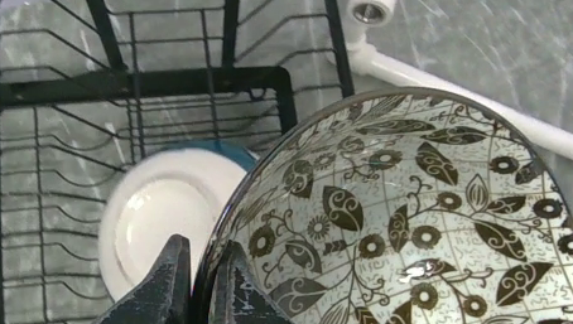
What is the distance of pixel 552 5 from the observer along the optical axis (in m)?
0.690

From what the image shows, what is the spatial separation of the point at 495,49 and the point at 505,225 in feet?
1.762

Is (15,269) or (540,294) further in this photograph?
(15,269)

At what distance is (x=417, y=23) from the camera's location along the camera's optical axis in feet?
2.126

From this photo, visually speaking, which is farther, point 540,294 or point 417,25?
point 417,25

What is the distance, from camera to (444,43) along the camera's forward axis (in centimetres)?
64.7

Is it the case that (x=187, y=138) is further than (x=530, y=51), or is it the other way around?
(x=530, y=51)

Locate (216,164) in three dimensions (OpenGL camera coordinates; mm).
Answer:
(-34, -1, -263)

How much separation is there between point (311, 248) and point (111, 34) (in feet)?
0.961

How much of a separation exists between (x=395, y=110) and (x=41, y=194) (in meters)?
0.445

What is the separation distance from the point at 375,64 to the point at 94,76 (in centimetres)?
29.2

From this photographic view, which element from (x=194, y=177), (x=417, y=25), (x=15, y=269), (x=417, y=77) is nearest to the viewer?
(x=194, y=177)

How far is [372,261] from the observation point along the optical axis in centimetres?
18.5

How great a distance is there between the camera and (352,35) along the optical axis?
21.64 inches

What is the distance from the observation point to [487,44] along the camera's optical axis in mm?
656

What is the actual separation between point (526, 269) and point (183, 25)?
0.498 metres

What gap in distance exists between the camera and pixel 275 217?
16.6 cm

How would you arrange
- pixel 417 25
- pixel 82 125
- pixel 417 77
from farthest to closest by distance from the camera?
pixel 417 25 > pixel 417 77 > pixel 82 125

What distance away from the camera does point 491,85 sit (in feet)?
2.105

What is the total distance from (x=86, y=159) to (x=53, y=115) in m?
0.058

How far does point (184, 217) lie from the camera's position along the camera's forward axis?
0.817 feet

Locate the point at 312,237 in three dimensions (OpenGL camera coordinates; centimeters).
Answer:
(0.8, -2.5, -17.8)

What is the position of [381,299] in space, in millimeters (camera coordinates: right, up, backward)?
(32, -46, -185)
